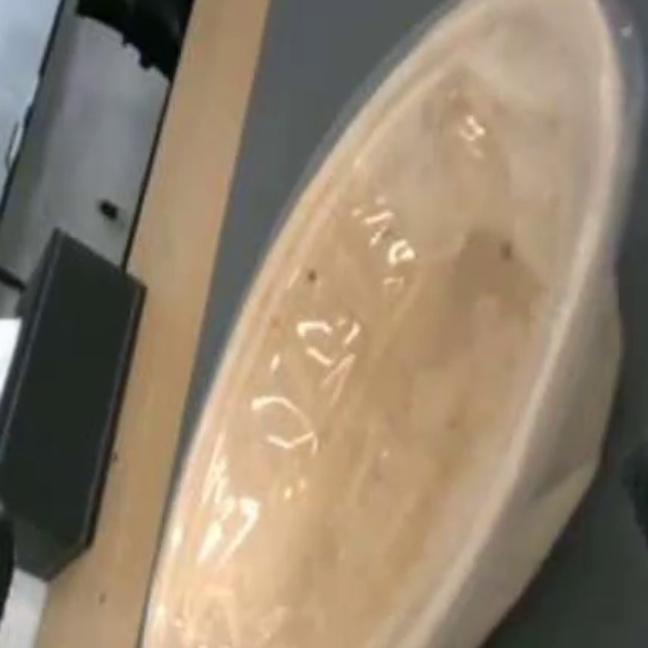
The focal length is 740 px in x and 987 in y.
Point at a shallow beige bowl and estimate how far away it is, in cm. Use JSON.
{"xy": [393, 455], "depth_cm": 23.4}
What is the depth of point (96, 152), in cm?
295.0
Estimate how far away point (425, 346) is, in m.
0.231
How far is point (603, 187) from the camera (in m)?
0.142
